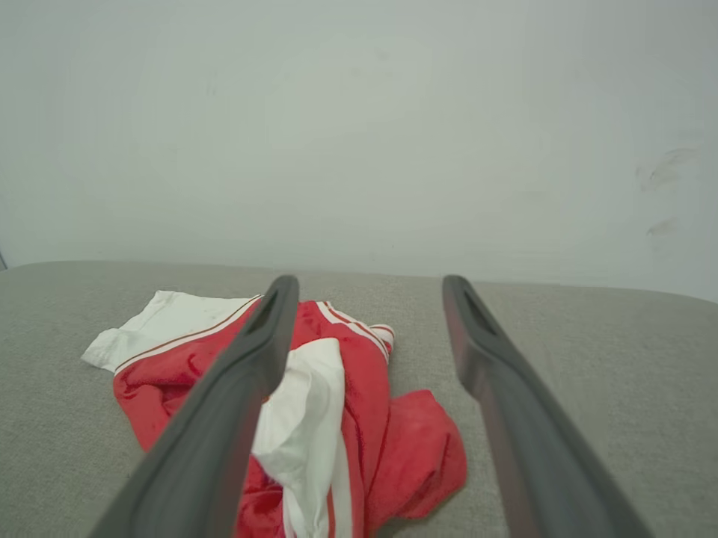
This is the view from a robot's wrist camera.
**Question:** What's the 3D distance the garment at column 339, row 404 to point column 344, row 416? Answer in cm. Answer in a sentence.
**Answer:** The distance of the garment at column 339, row 404 from point column 344, row 416 is about 1.1 centimeters.

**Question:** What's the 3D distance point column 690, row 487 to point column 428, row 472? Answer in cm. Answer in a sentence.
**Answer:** The distance of point column 690, row 487 from point column 428, row 472 is about 16.7 centimeters.

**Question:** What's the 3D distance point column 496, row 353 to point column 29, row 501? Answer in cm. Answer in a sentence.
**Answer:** The distance of point column 496, row 353 from point column 29, row 501 is about 30.9 centimeters.

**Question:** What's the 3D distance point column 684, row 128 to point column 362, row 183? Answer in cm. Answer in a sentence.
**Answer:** The distance of point column 684, row 128 from point column 362, row 183 is about 49.9 centimeters.

